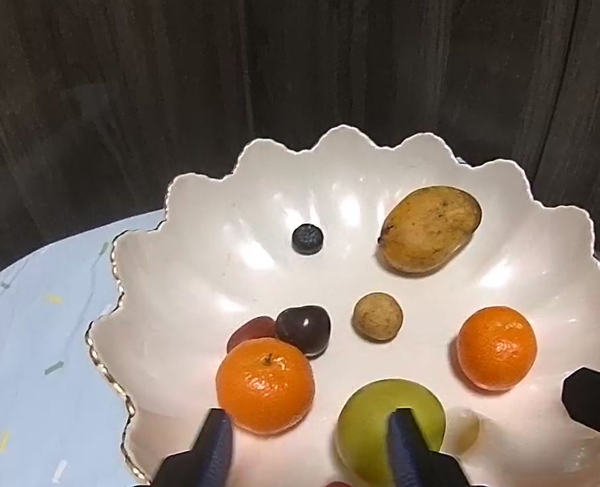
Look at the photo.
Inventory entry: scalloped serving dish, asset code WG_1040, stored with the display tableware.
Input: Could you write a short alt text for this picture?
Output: A scalloped white dish with gold trim holds an assortment of fruit, with dark gripper fingers in the foreground.
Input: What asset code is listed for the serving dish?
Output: The serving dish's asset code is WG_1040.
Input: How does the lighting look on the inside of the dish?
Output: Bright light leaves shiny white reflections on the dish's glossy surface.
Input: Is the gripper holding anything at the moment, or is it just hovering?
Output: It doesn't appear to be holding anything
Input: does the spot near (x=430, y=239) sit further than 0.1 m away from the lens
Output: yes
